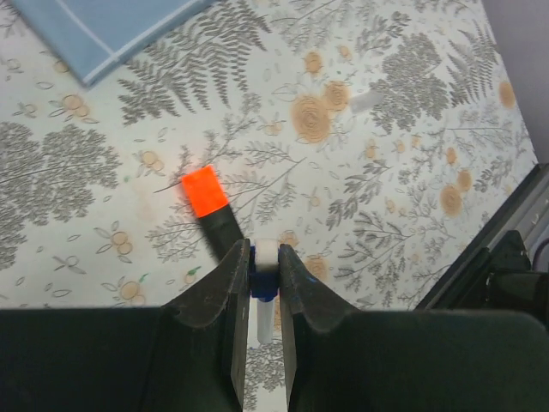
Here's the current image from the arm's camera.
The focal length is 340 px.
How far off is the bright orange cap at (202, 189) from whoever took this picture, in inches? 10
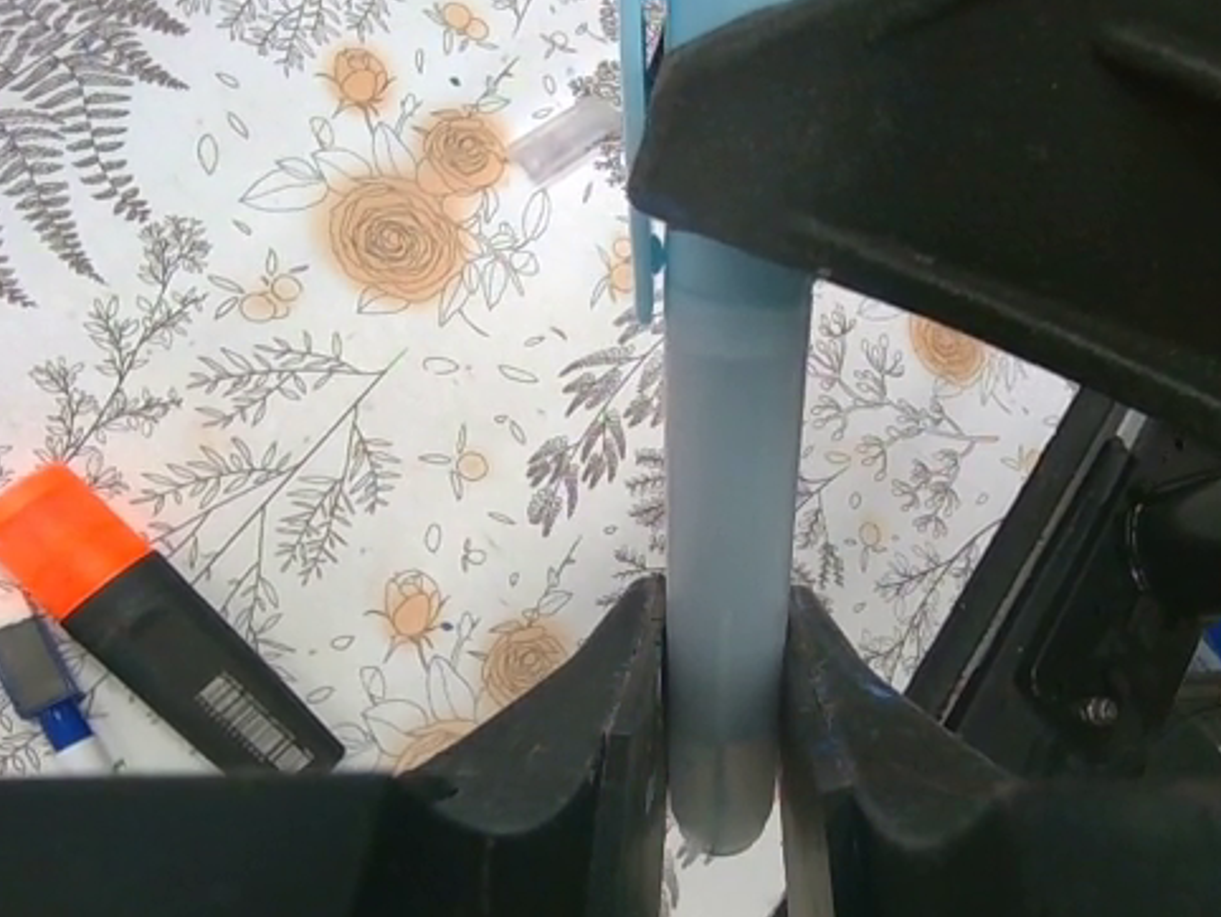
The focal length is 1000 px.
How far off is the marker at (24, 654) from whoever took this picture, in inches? 9
